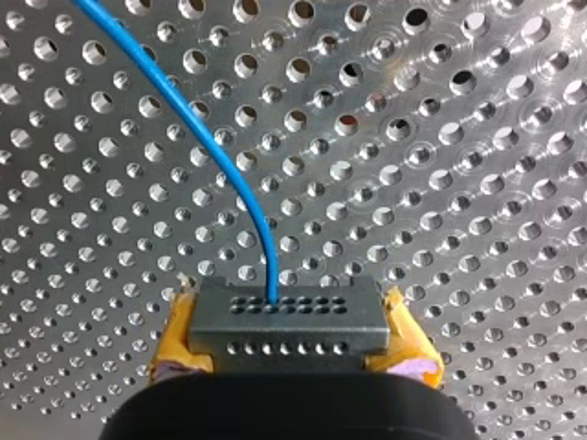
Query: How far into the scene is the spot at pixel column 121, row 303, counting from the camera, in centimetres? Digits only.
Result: 29.1
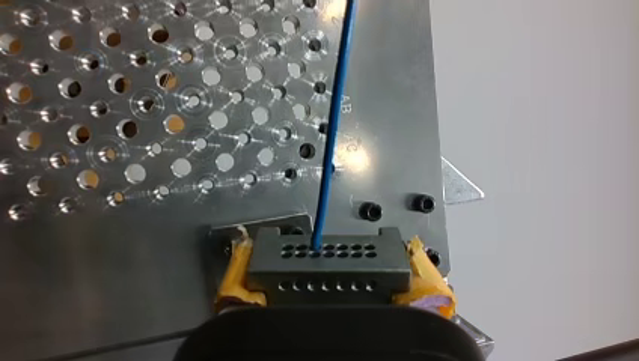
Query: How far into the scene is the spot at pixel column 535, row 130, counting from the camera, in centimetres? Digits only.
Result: 27.8
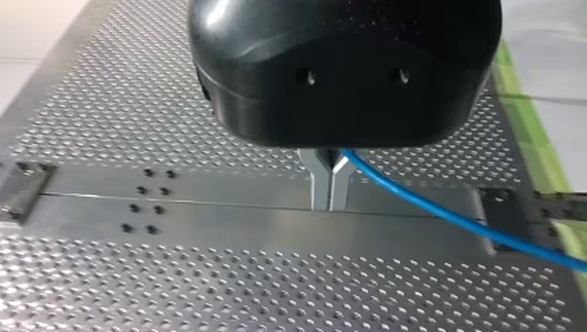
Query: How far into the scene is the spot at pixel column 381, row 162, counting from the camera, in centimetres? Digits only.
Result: 60.1
